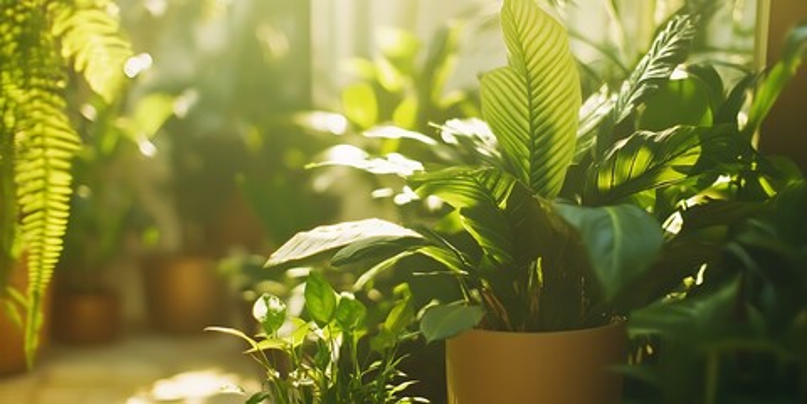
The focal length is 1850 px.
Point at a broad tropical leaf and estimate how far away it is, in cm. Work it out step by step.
Pixel: (335, 239)
Endpoints: (269, 256), (414, 231)
Size in pixels = √((414 − 269)² + (256 − 231)²) = 147 px
Actual size ≈ 18.7 cm
Distance from the camera = focal length × actual size / size in pixels = 1850 × 18.7 / 147 = 235.3 cm
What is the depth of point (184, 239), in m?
3.854
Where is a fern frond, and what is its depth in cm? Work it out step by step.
Pixel: (656, 64)
Endpoints: (614, 120), (693, 17)
Size in pixels = √((693 − 614)² + (120 − 17)²) = 130 px
Actual size ≈ 17.0 cm
Distance from the camera = focal length × actual size / size in pixels = 1850 × 17.0 / 130 = 241.9 cm
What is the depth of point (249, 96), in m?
3.852
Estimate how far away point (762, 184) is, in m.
2.496
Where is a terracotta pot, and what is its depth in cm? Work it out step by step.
Pixel: (185, 293)
Endpoints: (145, 273), (226, 315)
Size in pixels = √((226 − 145)² + (315 − 273)²) = 91 px
Actual size ≈ 18.8 cm
Distance from the camera = focal length × actual size / size in pixels = 1850 × 18.8 / 91 = 382.2 cm
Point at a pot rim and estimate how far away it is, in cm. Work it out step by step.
Pixel: (560, 332)
Endpoints: (449, 339), (626, 324)
Size in pixels = √((626 − 449)² + (339 − 324)²) = 178 px
Actual size ≈ 23.6 cm
Distance from the camera = focal length × actual size / size in pixels = 1850 × 23.6 / 178 = 245.3 cm
